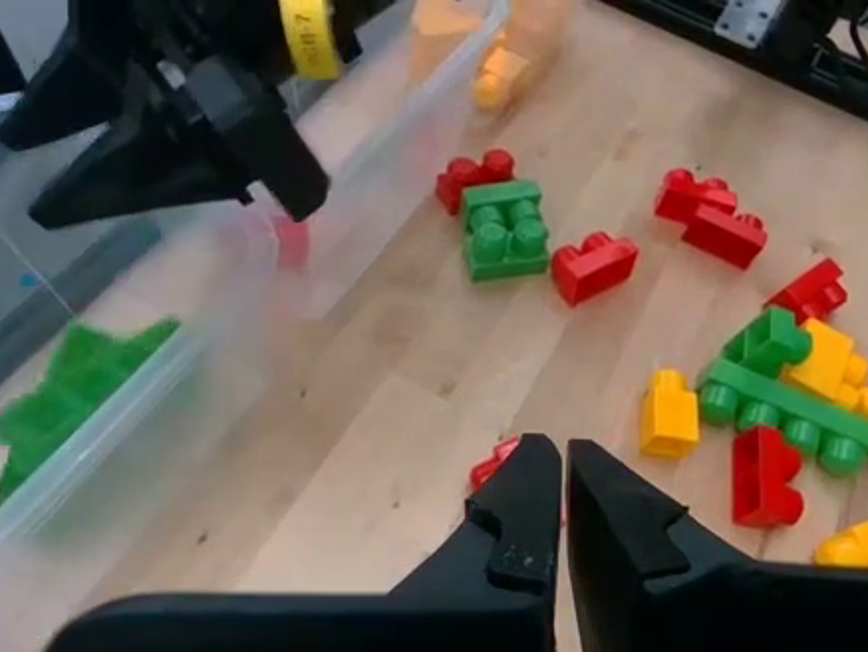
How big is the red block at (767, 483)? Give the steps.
Physical span ≈ 6.5 cm
Edge pixels: (765, 428), (769, 525)
Span in pixels = √((769 - 765)² + (525 - 428)²) = 97 px
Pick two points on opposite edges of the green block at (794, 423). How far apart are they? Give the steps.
Physical span ≈ 12.5 cm
Edge pixels: (697, 381), (867, 454)
Span in pixels = √((867 - 697)² + (454 - 381)²) = 185 px
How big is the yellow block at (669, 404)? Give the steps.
Physical span ≈ 5.9 cm
Edge pixels: (669, 370), (669, 456)
Span in pixels = 456 - 370 = 86 px
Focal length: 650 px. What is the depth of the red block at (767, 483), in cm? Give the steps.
Distance = focal length × physical span / span in pixels = 650 × 6.5 / 97 = 43.6 cm
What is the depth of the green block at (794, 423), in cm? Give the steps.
Distance = focal length × physical span / span in pixels = 650 × 12.5 / 185 = 43.9 cm
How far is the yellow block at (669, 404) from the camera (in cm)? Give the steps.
Distance = focal length × physical span / span in pixels = 650 × 5.9 / 86 = 44.6 cm
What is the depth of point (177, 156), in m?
0.25
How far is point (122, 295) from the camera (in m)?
0.46
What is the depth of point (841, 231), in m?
0.59
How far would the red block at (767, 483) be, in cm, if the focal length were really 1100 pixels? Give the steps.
Distance = focal length × physical span / span in pixels = 1100 × 6.5 / 97 = 73.7 cm
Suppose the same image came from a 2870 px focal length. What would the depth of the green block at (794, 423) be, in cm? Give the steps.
Distance = focal length × physical span / span in pixels = 2870 × 12.5 / 185 = 193.9 cm
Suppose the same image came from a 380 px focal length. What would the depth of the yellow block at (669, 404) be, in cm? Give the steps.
Distance = focal length × physical span / span in pixels = 380 × 5.9 / 86 = 26.1 cm
